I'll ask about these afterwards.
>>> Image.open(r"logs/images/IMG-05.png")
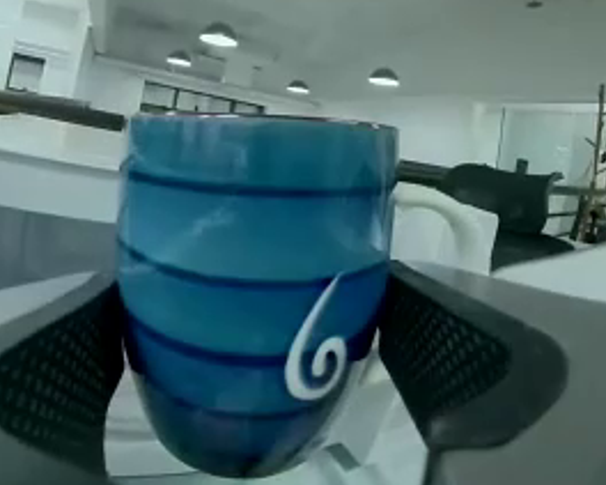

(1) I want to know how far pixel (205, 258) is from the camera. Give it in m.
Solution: Roughly 0.083 metres from the viewpoint.
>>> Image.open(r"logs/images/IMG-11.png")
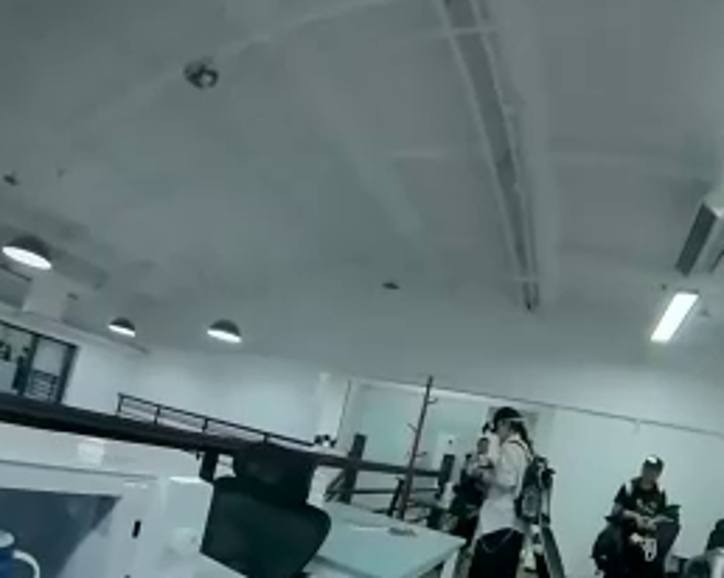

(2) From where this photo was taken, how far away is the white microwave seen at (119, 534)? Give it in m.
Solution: I'd estimate 0.417 metres.
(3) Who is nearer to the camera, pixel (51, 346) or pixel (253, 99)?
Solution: That's pixel (253, 99).
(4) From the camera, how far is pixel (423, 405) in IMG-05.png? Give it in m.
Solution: About 0.107 metres from the camera.
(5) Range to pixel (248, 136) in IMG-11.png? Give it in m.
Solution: Pixel (248, 136) in IMG-11.png sits about 3.470 metres away.
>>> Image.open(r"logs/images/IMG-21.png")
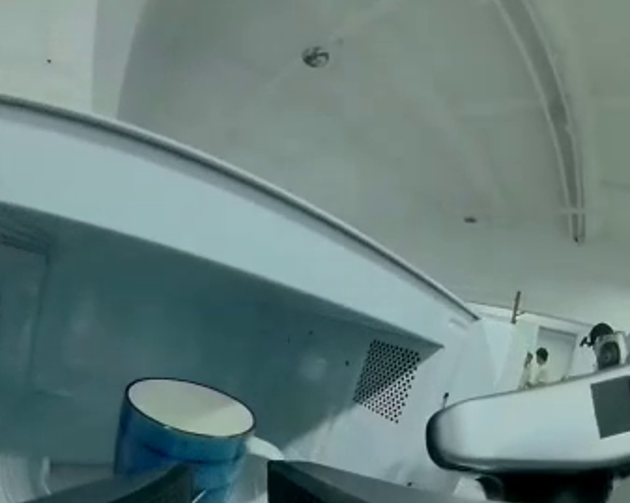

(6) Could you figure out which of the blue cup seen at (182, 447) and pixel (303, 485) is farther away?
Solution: I think the blue cup seen at (182, 447).
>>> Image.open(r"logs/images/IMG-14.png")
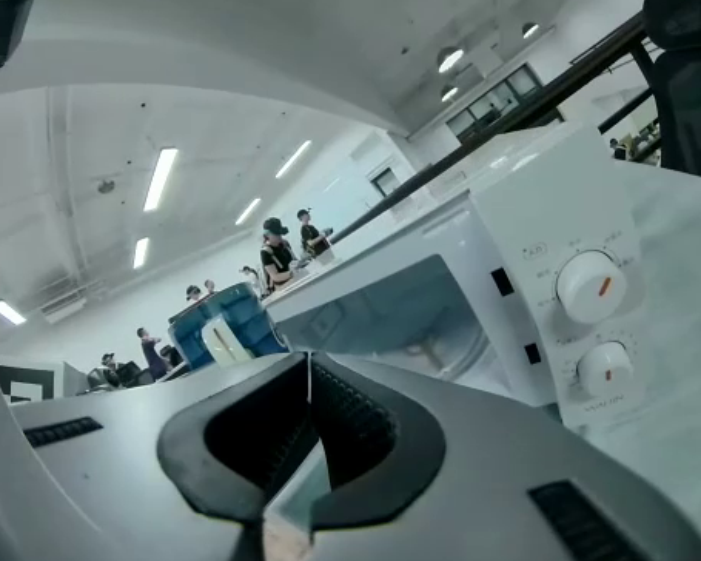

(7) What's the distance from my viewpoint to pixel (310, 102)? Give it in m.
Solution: Maybe 1.726 metres.
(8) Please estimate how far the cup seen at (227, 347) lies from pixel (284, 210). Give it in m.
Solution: My estimate is 5.793 metres.
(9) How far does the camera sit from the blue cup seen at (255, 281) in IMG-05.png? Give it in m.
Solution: It's roughly 0.085 metres from the lens.
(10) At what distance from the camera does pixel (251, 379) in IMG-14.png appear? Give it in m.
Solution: It's 0.081 metres away.
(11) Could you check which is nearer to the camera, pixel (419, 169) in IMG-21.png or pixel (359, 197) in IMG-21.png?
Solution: Pixel (419, 169) in IMG-21.png is nearer.
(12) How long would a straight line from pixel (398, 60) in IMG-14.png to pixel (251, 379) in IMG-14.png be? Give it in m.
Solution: ~5.026 metres
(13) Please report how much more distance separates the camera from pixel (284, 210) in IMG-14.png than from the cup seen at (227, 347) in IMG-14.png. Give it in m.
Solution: 5.294 metres farther.
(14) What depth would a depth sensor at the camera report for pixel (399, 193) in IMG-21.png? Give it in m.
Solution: Estimated at 4.577 metres.
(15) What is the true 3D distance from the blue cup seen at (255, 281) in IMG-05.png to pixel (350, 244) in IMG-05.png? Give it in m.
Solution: Roughly 0.026 metres in a straight line.
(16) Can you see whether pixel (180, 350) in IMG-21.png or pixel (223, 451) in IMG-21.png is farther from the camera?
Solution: Pixel (180, 350) in IMG-21.png lies farther out.
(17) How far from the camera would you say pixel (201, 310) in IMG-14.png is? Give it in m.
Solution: That's 0.140 metres.
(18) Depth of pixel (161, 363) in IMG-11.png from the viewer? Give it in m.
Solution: It's 5.155 metres away.
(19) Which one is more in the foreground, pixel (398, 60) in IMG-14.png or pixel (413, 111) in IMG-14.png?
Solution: Pixel (398, 60) in IMG-14.png sits closer.
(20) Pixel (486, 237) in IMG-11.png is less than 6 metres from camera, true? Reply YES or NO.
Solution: YES
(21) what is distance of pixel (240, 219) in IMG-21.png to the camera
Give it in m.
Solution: The camera is 0.099 metres from pixel (240, 219) in IMG-21.png.
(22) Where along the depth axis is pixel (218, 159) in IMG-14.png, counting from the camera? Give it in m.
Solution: That's 3.404 metres.
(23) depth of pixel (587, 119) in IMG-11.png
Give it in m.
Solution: Approximately 2.784 metres.
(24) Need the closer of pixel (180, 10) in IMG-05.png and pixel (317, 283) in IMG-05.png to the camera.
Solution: Pixel (317, 283) in IMG-05.png, it seems.
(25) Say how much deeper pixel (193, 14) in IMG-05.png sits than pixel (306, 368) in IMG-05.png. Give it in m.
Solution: 4.277 metres behind.
